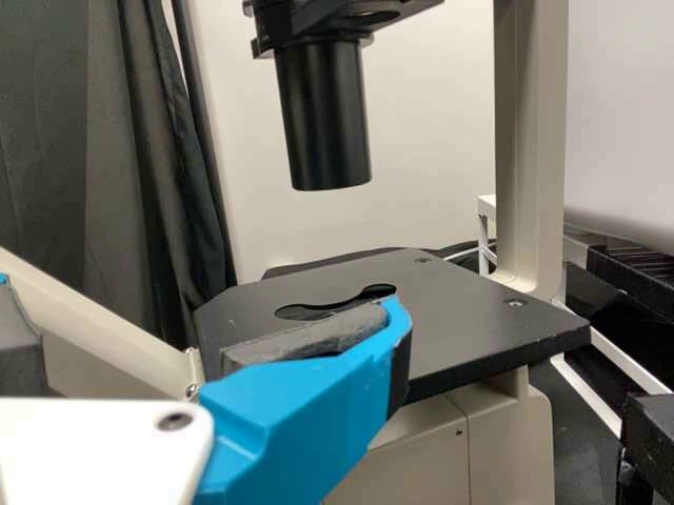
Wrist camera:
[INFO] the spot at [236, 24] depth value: 105 centimeters.
